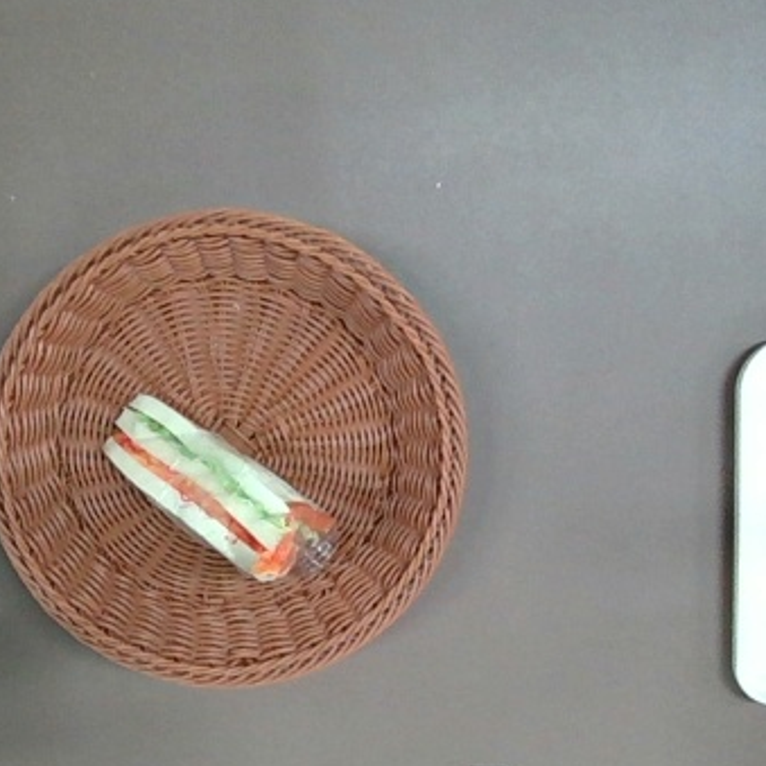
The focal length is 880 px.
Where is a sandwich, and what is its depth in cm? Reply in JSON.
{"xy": [218, 486], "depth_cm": 48.9}
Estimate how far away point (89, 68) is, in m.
0.53
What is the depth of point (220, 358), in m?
0.56
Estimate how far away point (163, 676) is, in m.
0.56
